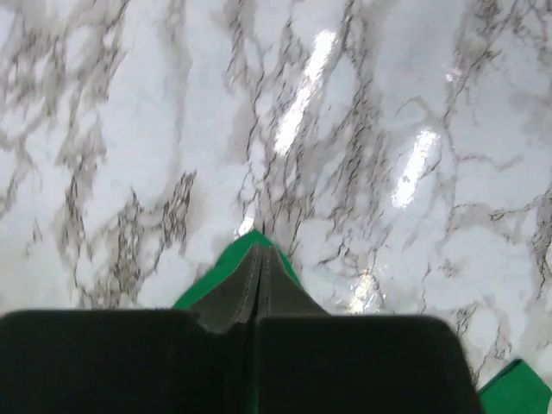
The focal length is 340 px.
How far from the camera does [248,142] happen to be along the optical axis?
289 millimetres

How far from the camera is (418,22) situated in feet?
0.936

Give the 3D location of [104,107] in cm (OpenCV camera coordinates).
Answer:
(-15.1, -9.0, 29.1)

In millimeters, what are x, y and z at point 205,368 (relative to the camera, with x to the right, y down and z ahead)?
(-11, 23, 49)

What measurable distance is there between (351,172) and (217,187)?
0.115 metres

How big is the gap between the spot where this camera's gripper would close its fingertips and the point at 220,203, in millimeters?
150

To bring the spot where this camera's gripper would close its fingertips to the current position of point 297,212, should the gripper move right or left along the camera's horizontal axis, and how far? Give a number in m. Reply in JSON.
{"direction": "right", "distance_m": 0.022}

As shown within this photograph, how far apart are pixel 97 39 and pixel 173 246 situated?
191 mm

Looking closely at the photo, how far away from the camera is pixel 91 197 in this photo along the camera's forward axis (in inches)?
11.51

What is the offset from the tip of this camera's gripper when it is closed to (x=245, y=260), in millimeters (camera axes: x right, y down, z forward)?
(-6, -1, -27)

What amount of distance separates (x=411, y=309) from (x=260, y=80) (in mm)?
236

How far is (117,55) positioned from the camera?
11.41 inches

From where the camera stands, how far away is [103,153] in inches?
11.48

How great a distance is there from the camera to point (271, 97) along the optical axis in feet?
0.946

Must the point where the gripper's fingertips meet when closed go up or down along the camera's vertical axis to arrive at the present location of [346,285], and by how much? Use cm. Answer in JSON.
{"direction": "down", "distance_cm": 4.5}

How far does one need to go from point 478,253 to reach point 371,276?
9.4 centimetres

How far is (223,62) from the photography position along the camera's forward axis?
0.288 meters

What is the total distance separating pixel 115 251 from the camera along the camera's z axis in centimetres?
29.3

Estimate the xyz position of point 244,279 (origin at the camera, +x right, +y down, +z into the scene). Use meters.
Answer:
(-0.010, 0.021, 0.102)

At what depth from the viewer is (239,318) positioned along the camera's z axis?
0.240 feet

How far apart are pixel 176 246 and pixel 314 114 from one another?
164 millimetres

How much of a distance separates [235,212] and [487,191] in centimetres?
21.8
